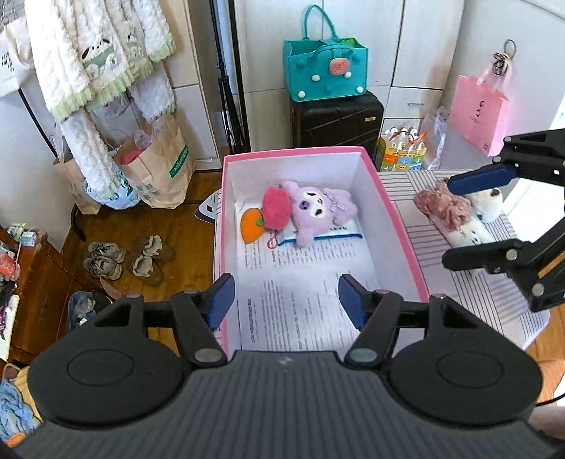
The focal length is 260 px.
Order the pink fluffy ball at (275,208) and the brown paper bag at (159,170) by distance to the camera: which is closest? Comparing the pink fluffy ball at (275,208) and the brown paper bag at (159,170), the smaller distance from the camera belongs to the pink fluffy ball.
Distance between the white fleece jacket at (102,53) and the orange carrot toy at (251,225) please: The distance from the white fleece jacket at (102,53) to the orange carrot toy at (251,225) is 672 millimeters.
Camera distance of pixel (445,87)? Measured from the camera, pixel (445,87) is 1063 millimeters away.
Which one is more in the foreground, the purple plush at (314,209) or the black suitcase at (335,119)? Checking the purple plush at (314,209) against the black suitcase at (335,119), the one with less depth is the purple plush.
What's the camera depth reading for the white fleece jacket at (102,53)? The distance from the camera to the white fleece jacket at (102,53) comes out to 495 millimeters.
